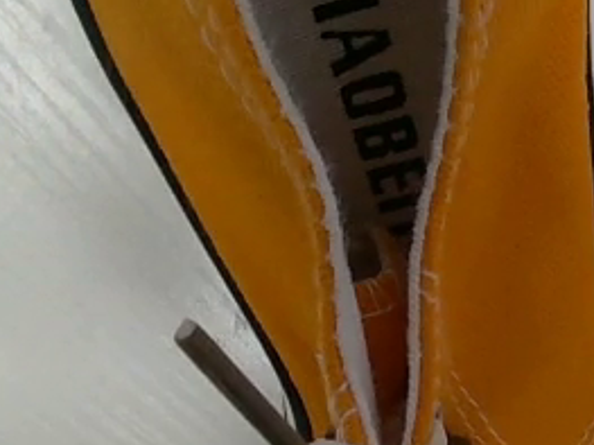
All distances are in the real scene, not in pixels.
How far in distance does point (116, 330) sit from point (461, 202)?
0.093 meters

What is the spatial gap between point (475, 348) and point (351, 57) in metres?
0.040

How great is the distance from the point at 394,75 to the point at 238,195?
0.025 metres

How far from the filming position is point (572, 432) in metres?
0.121

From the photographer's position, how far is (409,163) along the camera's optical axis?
0.382 ft

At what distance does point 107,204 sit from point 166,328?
2.7 centimetres

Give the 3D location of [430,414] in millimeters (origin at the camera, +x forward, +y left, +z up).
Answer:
(107, -16, -24)

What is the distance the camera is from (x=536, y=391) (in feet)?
0.386

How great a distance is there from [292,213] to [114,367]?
88mm

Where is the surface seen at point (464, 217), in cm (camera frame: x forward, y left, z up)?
(10.7, -2.0, 0.1)

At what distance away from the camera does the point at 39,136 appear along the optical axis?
16.1cm

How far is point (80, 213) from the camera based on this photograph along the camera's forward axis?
0.548ft

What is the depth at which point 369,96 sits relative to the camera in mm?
115

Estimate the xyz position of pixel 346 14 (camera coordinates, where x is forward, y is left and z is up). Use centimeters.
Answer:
(11.4, -0.6, 2.5)

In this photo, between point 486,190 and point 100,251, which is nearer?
point 486,190

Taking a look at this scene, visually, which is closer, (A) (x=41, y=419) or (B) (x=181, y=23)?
(B) (x=181, y=23)

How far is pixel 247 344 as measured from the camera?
0.582 ft

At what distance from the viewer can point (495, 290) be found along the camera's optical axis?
0.112 metres

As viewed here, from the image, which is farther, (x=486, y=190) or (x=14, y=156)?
(x=14, y=156)

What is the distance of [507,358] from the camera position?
115 mm
